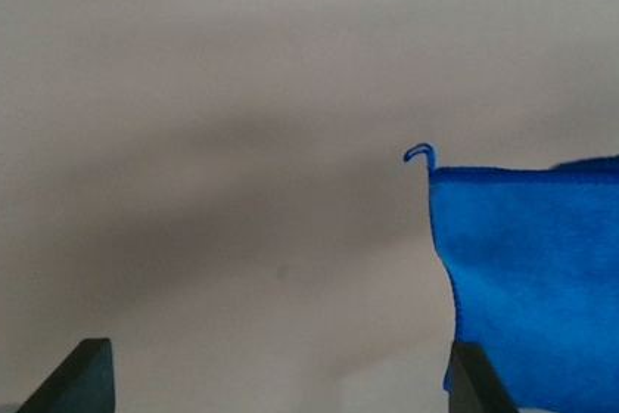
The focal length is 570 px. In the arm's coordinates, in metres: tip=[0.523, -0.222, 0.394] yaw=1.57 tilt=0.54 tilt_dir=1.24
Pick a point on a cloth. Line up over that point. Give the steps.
Cloth: pixel (550, 235)
Spot straight below the gripper: (79, 135)
Offset right in the image ~ 0.193 m
Offset up in the image ~ -0.021 m
Image right, in the arm's axes = (cos(yaw), sin(yaw)) = (cos(1.57), sin(1.57)) = (0.001, 1.000)
Image up, in the arm's axes = (-sin(yaw), cos(yaw)) = (-1.000, 0.001)
Move = offset right * image right + offset up * image up = 0.193 * (0.001, 1.000) + (-0.021) * (-1.000, 0.001) = (0.021, 0.193) m
Goal = tip + move = (0.523, -0.222) + (0.021, 0.193) = (0.544, -0.029) m
Distance to move = sqrt(0.021**2 + 0.193**2) = 0.194 m
Already lined up (within 0.02 m)? 0.194 >= 0.02, so no
